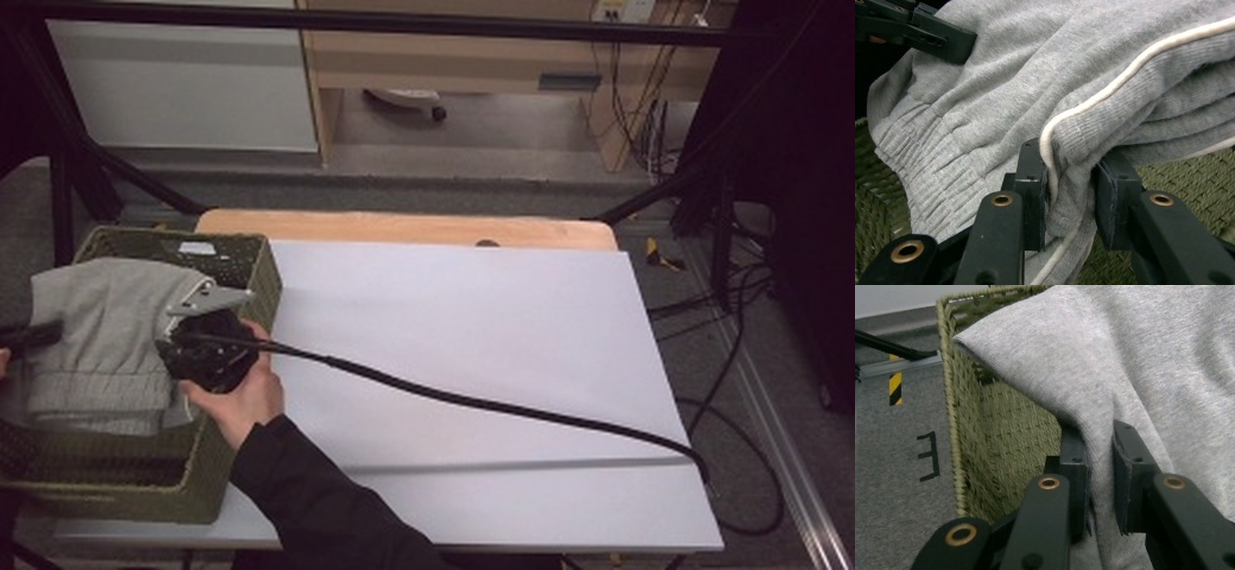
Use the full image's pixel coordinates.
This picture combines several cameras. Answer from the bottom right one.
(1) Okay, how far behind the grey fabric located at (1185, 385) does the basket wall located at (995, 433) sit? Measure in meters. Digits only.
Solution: 0.176
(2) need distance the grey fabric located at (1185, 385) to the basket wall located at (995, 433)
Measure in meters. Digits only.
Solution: 0.220
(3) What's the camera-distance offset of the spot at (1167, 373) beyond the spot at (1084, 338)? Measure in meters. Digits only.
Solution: 0.027
